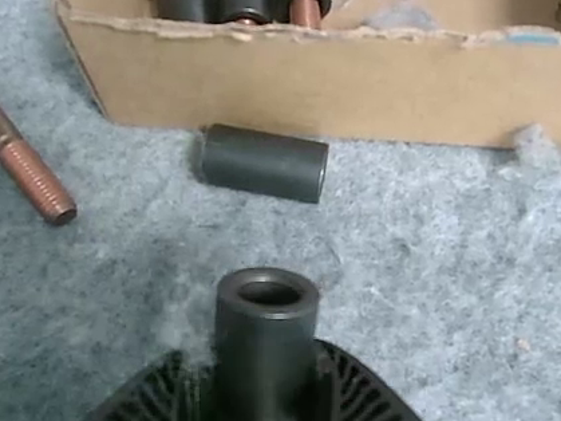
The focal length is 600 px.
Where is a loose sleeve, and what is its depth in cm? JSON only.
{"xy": [264, 164], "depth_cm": 16.6}
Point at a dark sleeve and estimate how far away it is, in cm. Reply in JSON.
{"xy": [265, 333], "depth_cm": 10.2}
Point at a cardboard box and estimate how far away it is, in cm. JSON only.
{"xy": [383, 85], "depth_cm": 15.8}
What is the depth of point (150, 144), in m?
0.184
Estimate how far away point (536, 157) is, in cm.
17.2
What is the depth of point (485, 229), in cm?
17.3
